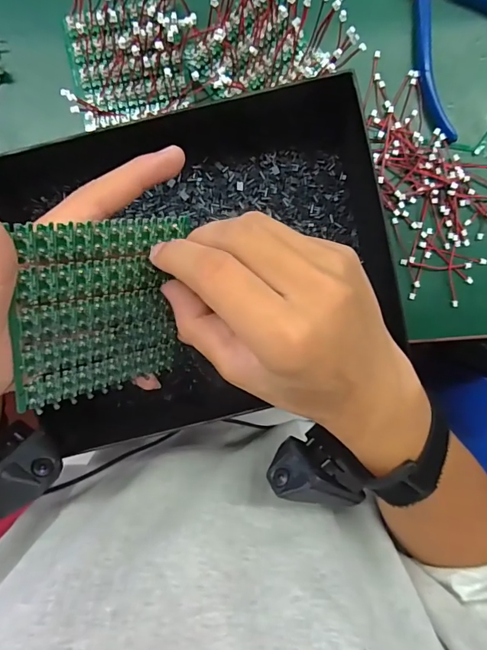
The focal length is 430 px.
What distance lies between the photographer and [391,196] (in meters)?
0.328

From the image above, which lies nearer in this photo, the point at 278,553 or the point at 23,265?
the point at 23,265

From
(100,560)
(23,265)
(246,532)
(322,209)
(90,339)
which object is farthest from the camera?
(322,209)

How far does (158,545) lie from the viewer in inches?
9.65

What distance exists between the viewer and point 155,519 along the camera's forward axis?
26.7 centimetres

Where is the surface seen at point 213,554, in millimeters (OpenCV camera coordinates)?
(-16, 127, 244)

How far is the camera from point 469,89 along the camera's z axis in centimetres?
32.1

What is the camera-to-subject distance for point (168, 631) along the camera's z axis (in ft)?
0.660

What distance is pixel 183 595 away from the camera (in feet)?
0.717

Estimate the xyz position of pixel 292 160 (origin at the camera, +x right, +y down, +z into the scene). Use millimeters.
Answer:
(33, -113, 287)

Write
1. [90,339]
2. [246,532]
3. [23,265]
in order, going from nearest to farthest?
[23,265] → [90,339] → [246,532]

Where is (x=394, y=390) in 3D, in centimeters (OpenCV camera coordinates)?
(7.2, 3.1, 20.2)

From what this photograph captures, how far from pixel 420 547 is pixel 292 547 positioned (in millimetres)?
99

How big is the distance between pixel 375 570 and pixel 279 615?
0.080m

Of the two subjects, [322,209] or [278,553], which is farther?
[322,209]

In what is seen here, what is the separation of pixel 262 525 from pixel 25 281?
19.9cm

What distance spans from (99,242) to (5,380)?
7.1 cm

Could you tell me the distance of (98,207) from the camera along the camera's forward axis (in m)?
0.186

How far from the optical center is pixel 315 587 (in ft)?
0.744

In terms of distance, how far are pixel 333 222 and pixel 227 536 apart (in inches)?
8.35

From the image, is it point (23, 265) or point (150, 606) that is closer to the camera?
point (23, 265)

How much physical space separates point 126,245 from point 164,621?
0.572ft

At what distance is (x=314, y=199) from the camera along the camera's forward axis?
11.48 inches
